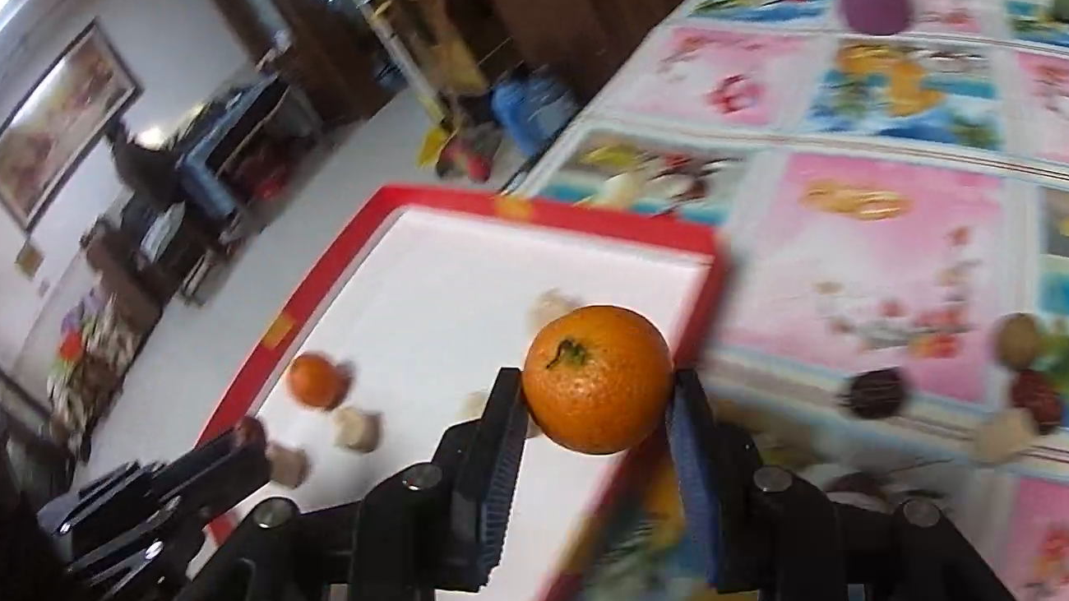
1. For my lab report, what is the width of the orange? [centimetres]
roughly 3.5 cm
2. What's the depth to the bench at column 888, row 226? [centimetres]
Approximately 21.2 cm.
